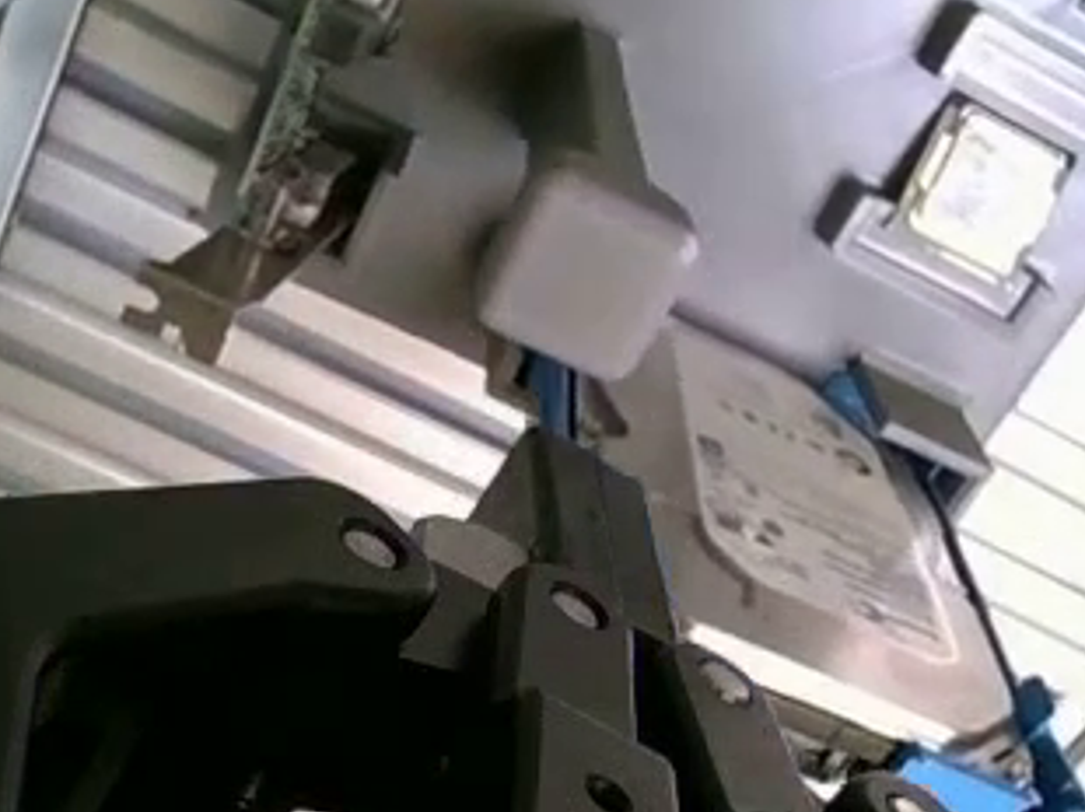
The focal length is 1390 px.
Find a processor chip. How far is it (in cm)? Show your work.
Position in the image: (981, 201)
Edge pixels: (952, 256), (1016, 127)
Apparent size = sqrt((1016 - 952)**2 + (256 - 127)**2) = 144 px
Actual size ~ 3.3 cm
Depth = focal length * actual size / apparent size = 1390 * 3.3 / 144 = 31.9 cm
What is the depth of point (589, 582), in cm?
12.6
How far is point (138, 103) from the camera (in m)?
0.344
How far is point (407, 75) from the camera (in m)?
0.333
